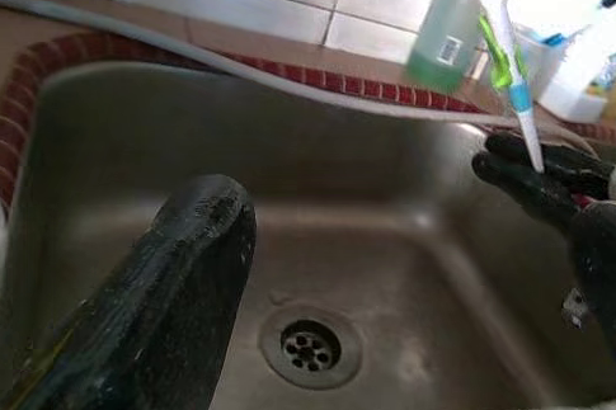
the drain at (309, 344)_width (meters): 0.09
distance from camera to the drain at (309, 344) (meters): 0.43
